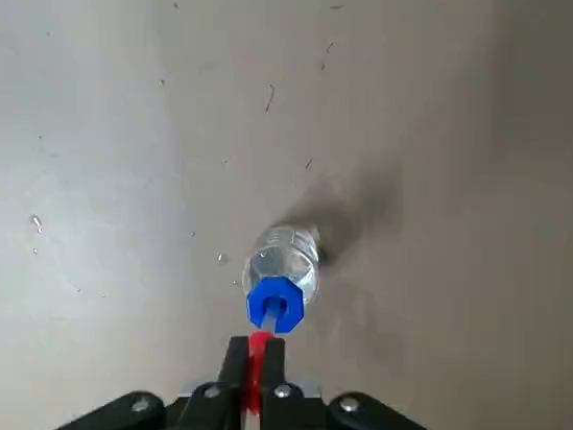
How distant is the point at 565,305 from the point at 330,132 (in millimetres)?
258

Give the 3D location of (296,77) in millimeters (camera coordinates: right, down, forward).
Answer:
(8, -106, 313)

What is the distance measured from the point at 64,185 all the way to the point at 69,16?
13.5 cm

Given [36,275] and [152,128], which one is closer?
[152,128]

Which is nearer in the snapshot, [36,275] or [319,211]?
[319,211]

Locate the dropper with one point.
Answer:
(255,364)

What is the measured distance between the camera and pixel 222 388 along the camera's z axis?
110 mm

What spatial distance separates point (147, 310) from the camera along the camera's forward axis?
372mm

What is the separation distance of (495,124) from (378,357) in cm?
22.6

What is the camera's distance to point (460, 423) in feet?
1.288

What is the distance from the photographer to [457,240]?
0.343 metres

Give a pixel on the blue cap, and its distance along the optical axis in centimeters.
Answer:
[277,306], 24.5 centimeters

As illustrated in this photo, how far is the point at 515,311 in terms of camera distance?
359mm

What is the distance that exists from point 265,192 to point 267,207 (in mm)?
13

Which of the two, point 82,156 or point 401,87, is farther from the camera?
point 82,156

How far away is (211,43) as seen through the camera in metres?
0.308

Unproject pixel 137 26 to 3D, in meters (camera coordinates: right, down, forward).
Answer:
(-0.115, -0.145, 0.307)

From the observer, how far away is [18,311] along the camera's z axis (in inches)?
14.89

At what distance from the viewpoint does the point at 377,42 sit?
30.4 cm
